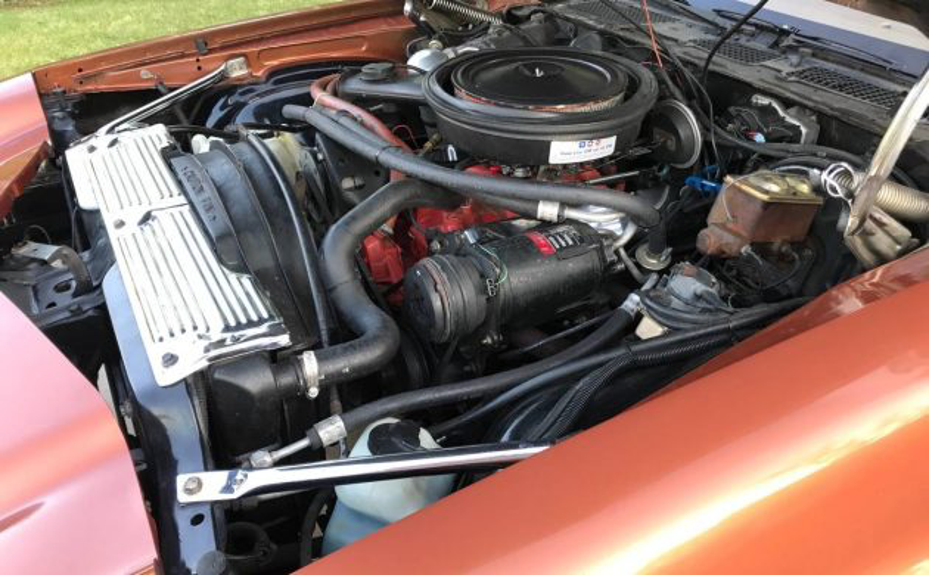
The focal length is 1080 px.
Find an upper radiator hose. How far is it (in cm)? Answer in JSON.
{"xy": [353, 289], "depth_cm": 160.5}
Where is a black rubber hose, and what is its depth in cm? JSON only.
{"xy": [466, 179], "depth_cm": 167.1}
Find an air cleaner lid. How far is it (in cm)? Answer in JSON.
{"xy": [541, 81], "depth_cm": 178.5}
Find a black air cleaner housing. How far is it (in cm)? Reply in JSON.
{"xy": [540, 103], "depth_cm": 170.1}
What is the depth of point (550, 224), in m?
1.75
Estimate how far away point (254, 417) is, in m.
1.43
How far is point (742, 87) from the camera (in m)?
1.98
